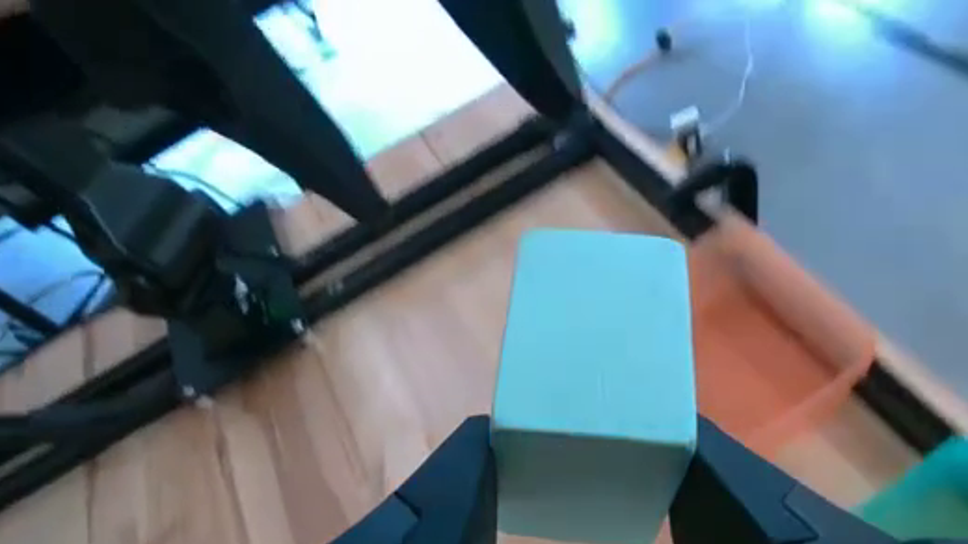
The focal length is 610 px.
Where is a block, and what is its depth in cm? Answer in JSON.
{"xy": [594, 392], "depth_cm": 9.0}
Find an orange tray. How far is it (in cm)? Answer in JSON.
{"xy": [780, 338], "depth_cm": 42.8}
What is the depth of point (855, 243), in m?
1.456
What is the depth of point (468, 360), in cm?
49.0
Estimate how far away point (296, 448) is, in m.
0.486
